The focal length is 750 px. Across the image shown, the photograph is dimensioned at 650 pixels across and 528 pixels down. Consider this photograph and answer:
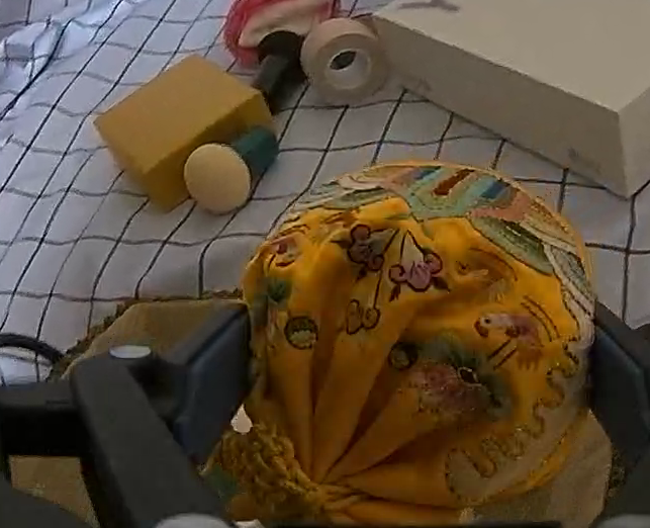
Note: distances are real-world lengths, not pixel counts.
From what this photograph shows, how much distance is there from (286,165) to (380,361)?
321mm

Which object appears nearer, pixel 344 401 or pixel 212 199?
pixel 344 401

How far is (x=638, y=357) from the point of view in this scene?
104mm

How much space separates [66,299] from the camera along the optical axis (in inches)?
16.20

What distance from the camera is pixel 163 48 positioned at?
0.574 meters

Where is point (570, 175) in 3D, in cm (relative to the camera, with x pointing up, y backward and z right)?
(4.0, -34.2, 11.5)

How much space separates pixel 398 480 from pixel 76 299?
1.071 ft

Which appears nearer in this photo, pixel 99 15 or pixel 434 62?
pixel 434 62

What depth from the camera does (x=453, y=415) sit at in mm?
116

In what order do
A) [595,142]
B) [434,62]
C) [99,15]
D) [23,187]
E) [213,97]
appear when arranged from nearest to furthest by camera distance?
[595,142] → [434,62] → [213,97] → [23,187] → [99,15]

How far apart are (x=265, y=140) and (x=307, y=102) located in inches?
2.26

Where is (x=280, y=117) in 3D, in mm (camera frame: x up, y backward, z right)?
(90, -463, -28)

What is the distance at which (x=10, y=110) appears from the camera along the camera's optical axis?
574 mm

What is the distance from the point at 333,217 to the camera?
4.89 inches

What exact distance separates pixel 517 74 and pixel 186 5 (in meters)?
0.371

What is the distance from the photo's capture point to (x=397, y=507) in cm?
11.8

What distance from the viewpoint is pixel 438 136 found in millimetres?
401

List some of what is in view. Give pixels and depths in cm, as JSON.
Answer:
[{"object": "yellow patterned pouch", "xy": [421, 329], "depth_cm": 11.6}]
